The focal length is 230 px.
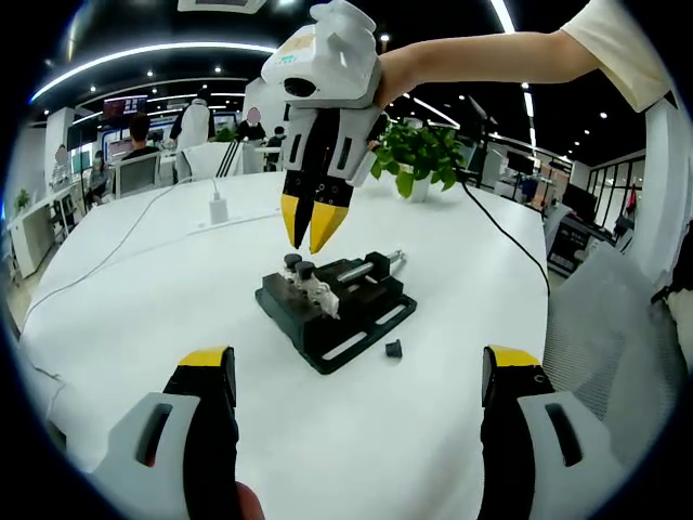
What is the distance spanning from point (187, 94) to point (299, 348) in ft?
20.056

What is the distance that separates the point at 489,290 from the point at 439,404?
0.236m

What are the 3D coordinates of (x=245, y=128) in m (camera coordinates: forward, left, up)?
(3.223, 1.878, 2.132)

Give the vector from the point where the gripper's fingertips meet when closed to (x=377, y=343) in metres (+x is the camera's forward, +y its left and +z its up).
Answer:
(0.100, -0.020, -0.033)

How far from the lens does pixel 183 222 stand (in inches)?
16.47

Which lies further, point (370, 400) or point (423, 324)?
point (423, 324)

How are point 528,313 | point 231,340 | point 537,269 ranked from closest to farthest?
point 231,340 < point 528,313 < point 537,269

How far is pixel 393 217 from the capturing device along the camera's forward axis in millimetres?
598

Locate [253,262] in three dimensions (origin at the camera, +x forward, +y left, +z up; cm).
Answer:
(32.0, 15.0, -1.6)

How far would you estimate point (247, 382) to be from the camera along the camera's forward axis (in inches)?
6.04

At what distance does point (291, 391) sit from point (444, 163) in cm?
74.8

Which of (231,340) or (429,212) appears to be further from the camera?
(429,212)

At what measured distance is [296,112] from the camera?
0.570ft

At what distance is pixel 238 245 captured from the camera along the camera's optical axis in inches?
14.22

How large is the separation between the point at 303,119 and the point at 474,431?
30.4cm

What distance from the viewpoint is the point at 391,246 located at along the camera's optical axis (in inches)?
16.81

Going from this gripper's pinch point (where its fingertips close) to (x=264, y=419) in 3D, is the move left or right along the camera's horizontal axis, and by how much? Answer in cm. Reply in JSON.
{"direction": "left", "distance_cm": 7.0}

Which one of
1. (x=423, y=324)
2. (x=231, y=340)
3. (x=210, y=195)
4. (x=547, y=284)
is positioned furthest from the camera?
(x=210, y=195)

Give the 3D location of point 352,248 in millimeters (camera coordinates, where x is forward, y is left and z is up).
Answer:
(401, 3, 6)

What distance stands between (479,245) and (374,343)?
415 mm

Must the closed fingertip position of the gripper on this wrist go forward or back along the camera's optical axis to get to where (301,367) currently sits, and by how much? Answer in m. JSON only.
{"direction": "forward", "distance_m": 0.064}

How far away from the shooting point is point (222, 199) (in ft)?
1.344

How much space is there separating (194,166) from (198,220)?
2.016ft

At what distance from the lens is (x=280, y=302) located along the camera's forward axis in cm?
19.5

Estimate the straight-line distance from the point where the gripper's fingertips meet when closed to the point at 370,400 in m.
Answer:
0.075

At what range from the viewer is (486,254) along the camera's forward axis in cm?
45.7
